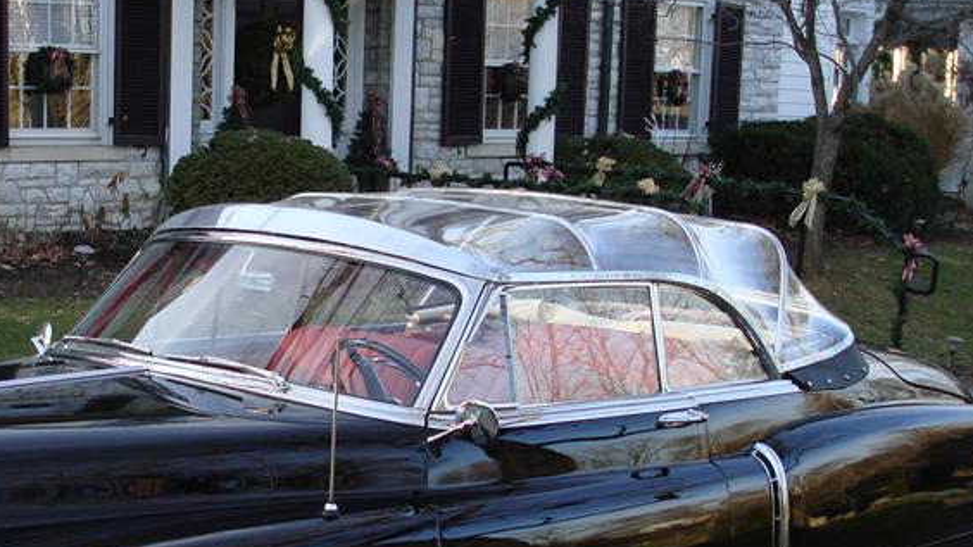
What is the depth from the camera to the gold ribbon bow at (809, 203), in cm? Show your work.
Edge pixels: (816, 177), (797, 228)
True span across the view ≈ 40.9 cm
Span in pixels = √((816 − 797)² + (228 − 177)²) = 54 px
Focal length ≈ 1750 px
Distance from the camera = focal length × true span ÷ span in pixels = 1750 × 40.9 ÷ 54 = 1325.5 cm
